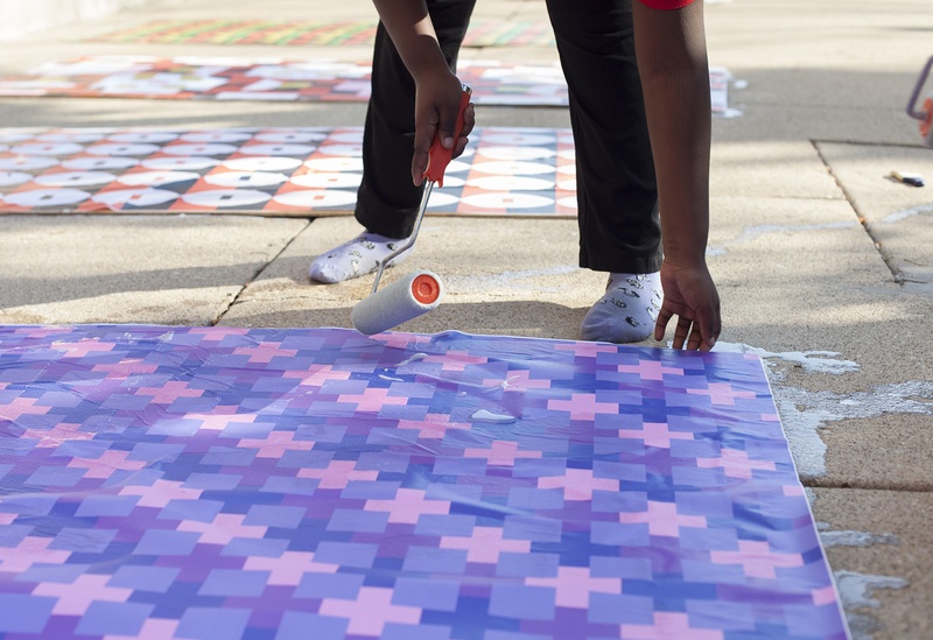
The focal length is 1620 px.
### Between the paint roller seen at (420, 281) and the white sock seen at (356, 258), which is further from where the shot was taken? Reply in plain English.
Given the white sock seen at (356, 258) and the paint roller seen at (420, 281), the farther one from the lens is the white sock.

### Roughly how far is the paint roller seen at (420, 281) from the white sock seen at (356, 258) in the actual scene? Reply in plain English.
Between the paint roller seen at (420, 281) and the white sock seen at (356, 258), the distance is 1.2 ft.

